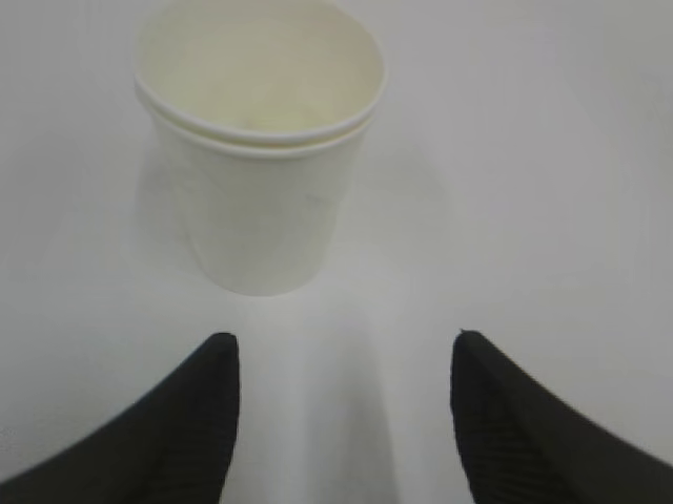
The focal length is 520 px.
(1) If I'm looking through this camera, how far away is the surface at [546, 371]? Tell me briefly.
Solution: Roughly 7.5 inches.
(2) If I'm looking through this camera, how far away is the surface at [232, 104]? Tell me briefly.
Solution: Roughly 7.3 inches.
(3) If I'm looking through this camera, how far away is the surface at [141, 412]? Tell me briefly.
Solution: Roughly 3.3 inches.
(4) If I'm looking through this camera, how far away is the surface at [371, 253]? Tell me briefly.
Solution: Roughly 8.5 inches.
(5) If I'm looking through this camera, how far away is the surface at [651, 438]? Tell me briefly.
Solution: Roughly 7.0 inches.
